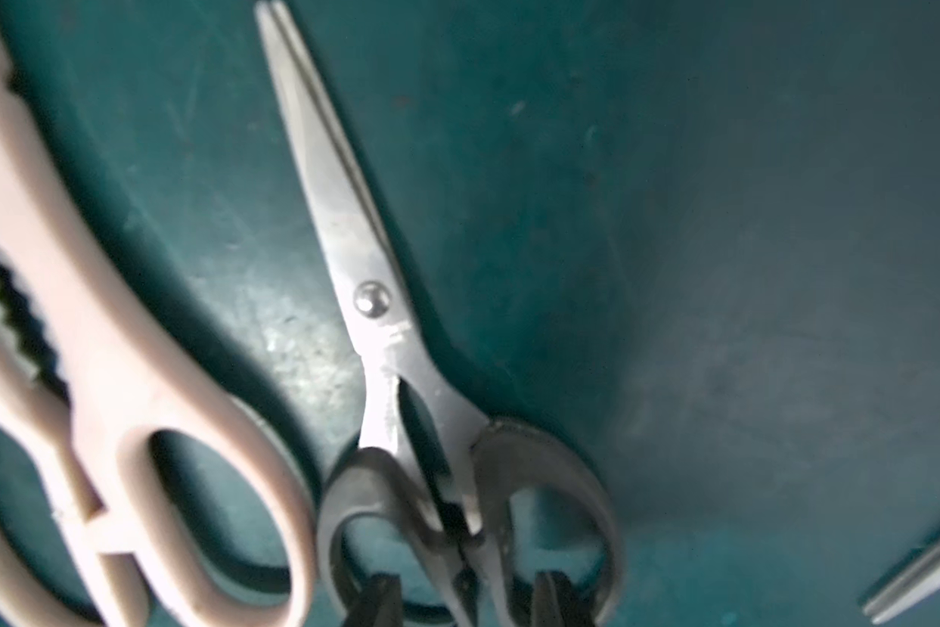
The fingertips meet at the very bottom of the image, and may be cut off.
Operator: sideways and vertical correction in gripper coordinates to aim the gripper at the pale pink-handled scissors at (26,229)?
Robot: 6.6 centimeters to the left, 6.6 centimeters up
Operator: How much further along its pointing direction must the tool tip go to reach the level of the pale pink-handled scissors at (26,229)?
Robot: 1.1 centimeters
